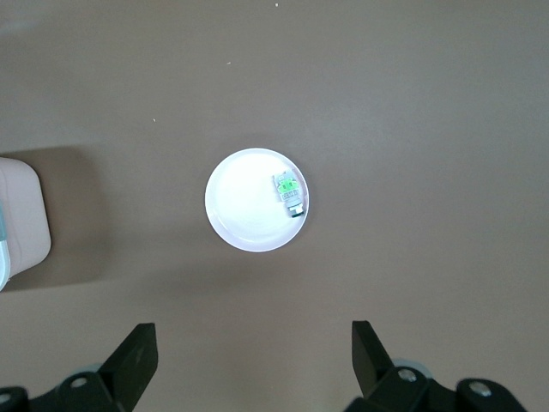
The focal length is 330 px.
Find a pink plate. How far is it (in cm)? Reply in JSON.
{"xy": [244, 207], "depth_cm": 60.1}
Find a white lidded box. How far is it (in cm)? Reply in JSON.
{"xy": [21, 215], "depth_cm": 53.4}
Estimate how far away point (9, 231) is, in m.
0.497
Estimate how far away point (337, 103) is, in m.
0.585
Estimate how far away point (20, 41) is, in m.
0.585
